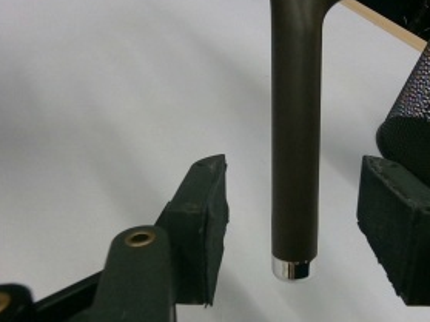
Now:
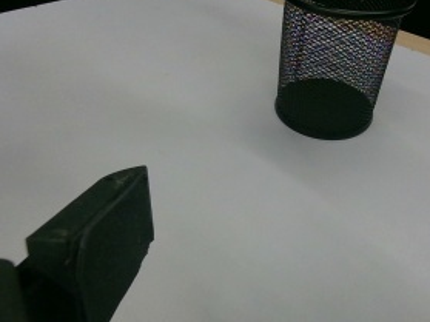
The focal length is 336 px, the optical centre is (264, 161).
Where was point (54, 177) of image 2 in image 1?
[157, 167]
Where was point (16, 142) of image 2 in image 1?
[119, 118]
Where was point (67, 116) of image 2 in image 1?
[168, 101]
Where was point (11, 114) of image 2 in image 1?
[114, 86]
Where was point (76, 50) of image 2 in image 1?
[177, 30]
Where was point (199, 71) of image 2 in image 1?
hidden
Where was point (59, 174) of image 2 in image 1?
[161, 165]
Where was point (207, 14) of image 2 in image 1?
hidden
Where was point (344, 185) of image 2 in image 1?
out of view
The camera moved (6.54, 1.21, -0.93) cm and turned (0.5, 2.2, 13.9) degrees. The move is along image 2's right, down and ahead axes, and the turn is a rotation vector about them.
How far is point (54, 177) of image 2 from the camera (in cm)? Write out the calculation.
In image 1: (157, 167)
Lens distortion: small
Without the rotation = (157, 167) rotated by (-0.5, -2.2, -13.9) degrees = (148, 197)
Parallax in x = 148 - 54 = 94 px
Pixels from centre = 148 - 264 = -116 px
Depth = (focal length * move right - pixels from centre * move ahead) / parallax = (336 * 6.54 - (-116) * (-0.93)) / 94 = (2197.44 - 107.88) / 94 = 2089.56 / 94 = 22.2 cm
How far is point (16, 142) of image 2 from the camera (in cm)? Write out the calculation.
In image 1: (119, 118)
Lens distortion: small
Without the rotation = (119, 118) rotated by (-0.5, -2.2, -13.9) degrees = (98, 158)
Parallax in x = 98 - 16 = 82 px
Pixels from centre = 98 - 264 = -166 px
Depth = (focal length * move right - pixels from centre * move ahead) / parallax = (336 * 6.54 - (-166) * (-0.93)) / 82 = (2197.44 - 154.38) / 82 = 2043.06 / 82 = 24.9 cm
